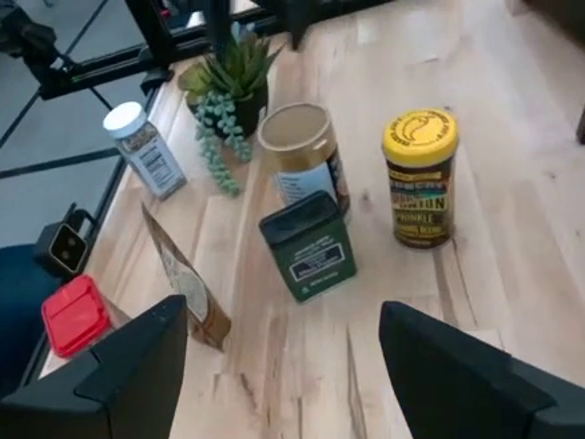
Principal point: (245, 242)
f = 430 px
[request] xyz of the yellow-lidded jar relative to the camera, in cm, axes x right, y down, z forward.
[reply] [11.5, -7.2, 28.6]
[request] In cm, how far is the orange seasoning packet from the fingertips along x, y and z, given camera axes x right, y down, z forward? Positive values mean it lies in that axis's positive direction from the fingertips.
[reply] [-3.9, 4.2, 22.9]
